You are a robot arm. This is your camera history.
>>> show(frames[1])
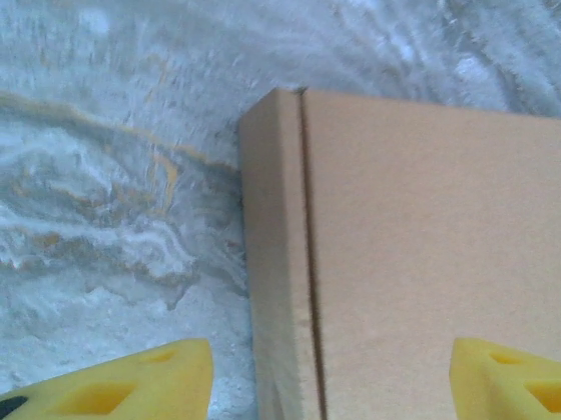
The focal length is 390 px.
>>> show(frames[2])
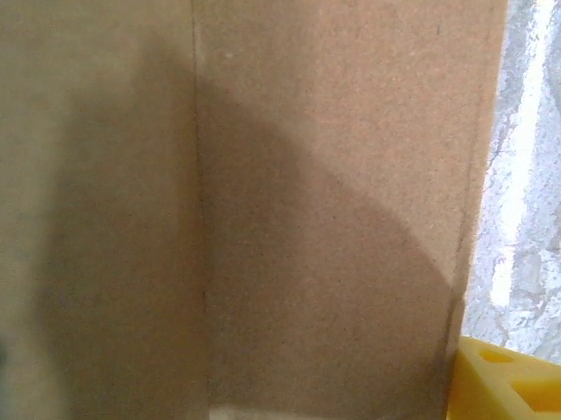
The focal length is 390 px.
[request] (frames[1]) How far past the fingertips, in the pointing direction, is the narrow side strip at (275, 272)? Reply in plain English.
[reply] The approach depth from the fingertips to the narrow side strip at (275, 272) is about 2.2in.
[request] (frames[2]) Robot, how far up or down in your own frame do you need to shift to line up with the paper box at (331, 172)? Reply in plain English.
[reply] Looking through the wrist camera, the vertical separation between the gripper's forward line and the paper box at (331, 172) is 1.9in up.
